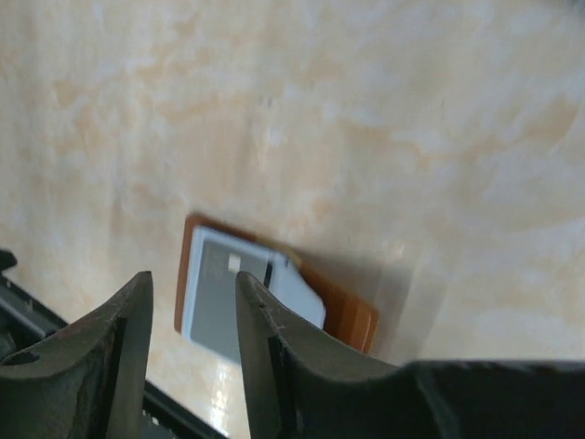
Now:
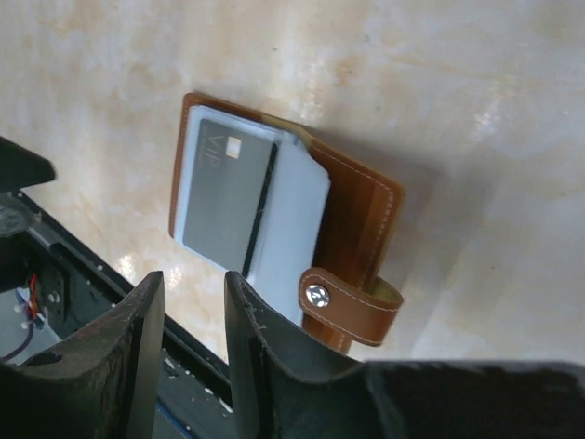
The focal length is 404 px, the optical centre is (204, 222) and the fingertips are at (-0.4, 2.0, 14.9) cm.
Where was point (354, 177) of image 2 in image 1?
[340, 299]
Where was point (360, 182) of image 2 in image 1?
[345, 304]
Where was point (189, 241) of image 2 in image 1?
[196, 336]
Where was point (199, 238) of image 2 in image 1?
[206, 335]
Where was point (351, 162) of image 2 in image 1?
[334, 286]
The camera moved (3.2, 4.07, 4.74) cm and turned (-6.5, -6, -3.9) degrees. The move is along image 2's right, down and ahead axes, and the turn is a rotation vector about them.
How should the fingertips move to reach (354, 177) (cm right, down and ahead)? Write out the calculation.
Match in image 1: (340, 299)
Lens distortion: small
With the camera's turn undone = (340, 299) rotated by (6.5, 6, 3.9) degrees = (382, 265)
Parallax in y = 265 - 177 = 88 px
Pixels from centre = 265 - 222 = 43 px
Depth = (focal length * move down - pixels from centre * move ahead) / parallax = (404 * 4.07 - 43 * 4.74) / 88 = (1644.28 - 203.82) / 88 = 1440.46 / 88 = 16.4 cm
Right of the camera = (x - centre x) * depth / focal length = (354 - 204) * 16.4 / 404 = 6.1 cm
Down from the camera = (y - centre y) * depth / focal length = (177 - 222) * 16.4 / 404 = -1.8 cm
Offset = (right, down, depth) - fingertips = (6.1, -1.8, 16.4) - (-0.4, 2.0, 14.9) = (6.5, -3.8, 1.5) cm
Between the fingers? no
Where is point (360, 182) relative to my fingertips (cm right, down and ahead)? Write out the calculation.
Match in image 1: (345, 304)
Lens distortion: small
With the camera's turn undone = (345, 304) rotated by (6.5, 6, 3.9) degrees = (387, 271)
Parallax in y = 271 - 182 = 89 px
Pixels from centre = 271 - 222 = 49 px
Depth = (focal length * move down - pixels from centre * move ahead) / parallax = (404 * 4.07 - 49 * 4.74) / 89 = (1644.28 - 232.26) / 89 = 1412.02 / 89 = 15.9 cm
Right of the camera = (x - centre x) * depth / focal length = (360 - 204) * 15.9 / 404 = 6.1 cm
Down from the camera = (y - centre y) * depth / focal length = (182 - 222) * 15.9 / 404 = -1.6 cm
Offset = (right, down, depth) - fingertips = (6.1, -1.6, 15.9) - (-0.4, 2.0, 14.9) = (6.5, -3.6, 1.0) cm
Between the fingers? no
